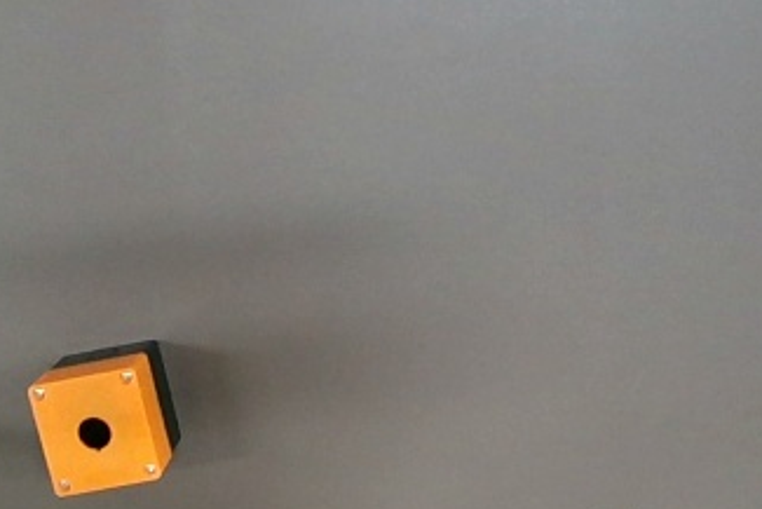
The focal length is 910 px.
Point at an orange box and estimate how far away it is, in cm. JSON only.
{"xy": [101, 409], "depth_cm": 58.4}
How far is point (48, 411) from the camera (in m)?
0.584
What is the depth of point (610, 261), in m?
0.630
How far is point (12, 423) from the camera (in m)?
0.650
